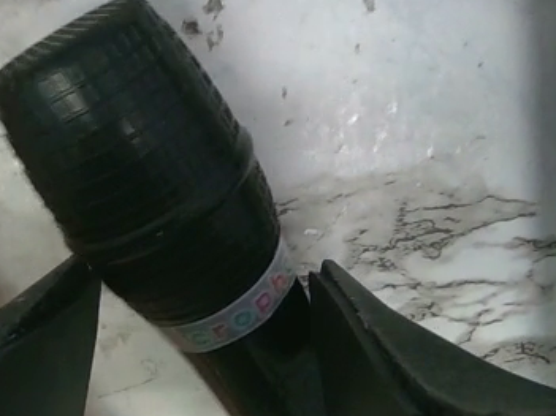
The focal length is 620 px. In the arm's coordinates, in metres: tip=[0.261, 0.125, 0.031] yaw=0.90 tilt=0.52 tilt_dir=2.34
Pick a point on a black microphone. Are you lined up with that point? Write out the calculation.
Black microphone: pixel (132, 149)
Where the gripper would land: (202, 275)
Error right in the image ~ -0.012 m
Error up in the image ~ 0.039 m
Image right, in the arm's axes = (cos(yaw), sin(yaw)) = (cos(0.90), sin(0.90)) = (0.622, 0.783)
Image up, in the arm's axes = (-sin(yaw), cos(yaw)) = (-0.783, 0.622)
Move = error right * image right + error up * image up = -0.012 * (0.622, 0.783) + 0.039 * (-0.783, 0.622) = (-0.038, 0.015) m
Target = tip + move = (0.261, 0.125) + (-0.038, 0.015) = (0.223, 0.140) m
Distance to move = sqrt((-0.038)**2 + 0.015**2) = 0.041 m
Lined up (within 0.02 m)? 0.041 >= 0.02, so no
